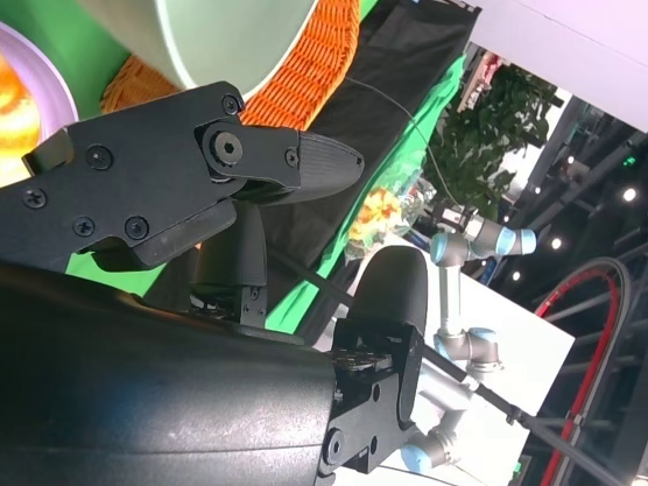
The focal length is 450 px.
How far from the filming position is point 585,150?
4.677m

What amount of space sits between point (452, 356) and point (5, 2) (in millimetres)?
1730

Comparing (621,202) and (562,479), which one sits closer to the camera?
(562,479)

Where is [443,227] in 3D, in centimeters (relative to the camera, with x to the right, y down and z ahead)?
(36.9, -4.6, 138.8)

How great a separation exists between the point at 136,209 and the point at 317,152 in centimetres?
5.6

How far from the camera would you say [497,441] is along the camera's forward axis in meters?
1.841

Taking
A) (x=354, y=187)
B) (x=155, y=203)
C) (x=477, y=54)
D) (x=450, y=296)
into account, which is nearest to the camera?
(x=155, y=203)

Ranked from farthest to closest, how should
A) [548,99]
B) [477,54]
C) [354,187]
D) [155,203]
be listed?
[548,99] > [477,54] > [354,187] > [155,203]

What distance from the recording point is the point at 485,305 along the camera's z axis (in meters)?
1.980

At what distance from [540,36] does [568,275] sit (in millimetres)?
3058

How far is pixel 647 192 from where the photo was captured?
434.6 cm

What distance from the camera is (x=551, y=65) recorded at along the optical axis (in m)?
2.398

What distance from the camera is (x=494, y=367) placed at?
5.653 ft

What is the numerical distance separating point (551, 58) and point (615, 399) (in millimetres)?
2692

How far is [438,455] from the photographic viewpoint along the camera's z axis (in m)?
1.612

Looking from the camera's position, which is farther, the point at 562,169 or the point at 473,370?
the point at 562,169

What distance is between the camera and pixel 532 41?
7.704 ft

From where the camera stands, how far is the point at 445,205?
4.294 feet

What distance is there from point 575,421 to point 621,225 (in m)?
2.253

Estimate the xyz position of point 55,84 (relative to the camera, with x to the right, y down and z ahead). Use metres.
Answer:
(-0.165, -0.098, 0.284)

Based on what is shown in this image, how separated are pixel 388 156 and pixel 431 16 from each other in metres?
0.399

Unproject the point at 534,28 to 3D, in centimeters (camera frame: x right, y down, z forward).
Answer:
(108.3, -110.5, 229.0)

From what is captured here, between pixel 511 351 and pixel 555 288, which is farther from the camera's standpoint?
pixel 555 288
